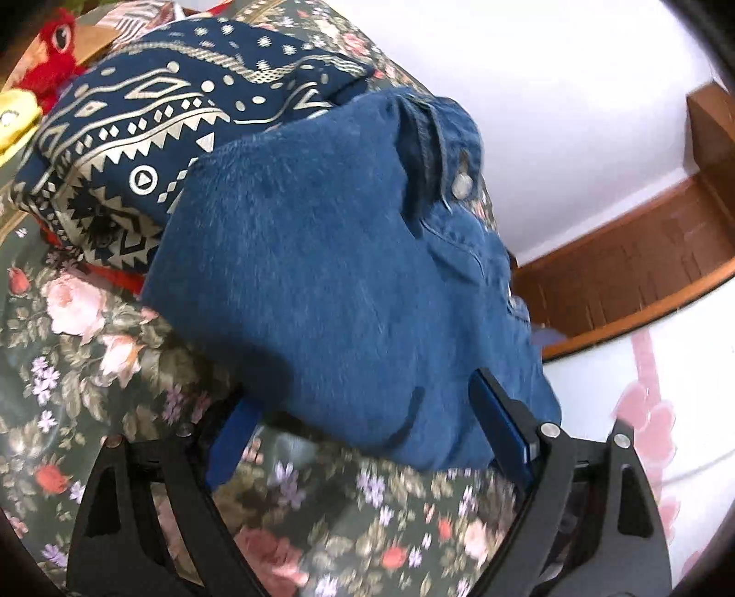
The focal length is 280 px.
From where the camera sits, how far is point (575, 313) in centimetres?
158.9

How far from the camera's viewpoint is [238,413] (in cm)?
8.1

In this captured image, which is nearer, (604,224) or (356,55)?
(356,55)

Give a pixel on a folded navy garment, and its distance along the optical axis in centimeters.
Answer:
[152, 133], 7.0 centimeters

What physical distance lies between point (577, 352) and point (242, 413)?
140.4cm

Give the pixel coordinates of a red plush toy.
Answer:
[51,51]

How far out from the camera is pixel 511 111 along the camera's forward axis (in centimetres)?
107.7

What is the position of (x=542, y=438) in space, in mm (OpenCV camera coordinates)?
(51, 41, 64)

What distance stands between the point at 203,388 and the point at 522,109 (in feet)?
5.340

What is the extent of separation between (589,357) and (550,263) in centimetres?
112.4

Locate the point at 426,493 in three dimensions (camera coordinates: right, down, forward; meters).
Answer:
(0.047, 0.160, 0.186)

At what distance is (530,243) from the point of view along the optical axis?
6.590 ft

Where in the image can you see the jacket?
(322, 276)

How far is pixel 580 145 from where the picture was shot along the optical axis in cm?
113.8

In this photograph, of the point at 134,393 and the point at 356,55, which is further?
the point at 356,55

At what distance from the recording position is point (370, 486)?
0.547 feet

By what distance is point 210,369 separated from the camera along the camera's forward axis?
158 mm

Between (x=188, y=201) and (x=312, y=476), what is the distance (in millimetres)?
164

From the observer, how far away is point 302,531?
12.0 cm

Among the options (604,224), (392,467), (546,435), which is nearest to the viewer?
(546,435)
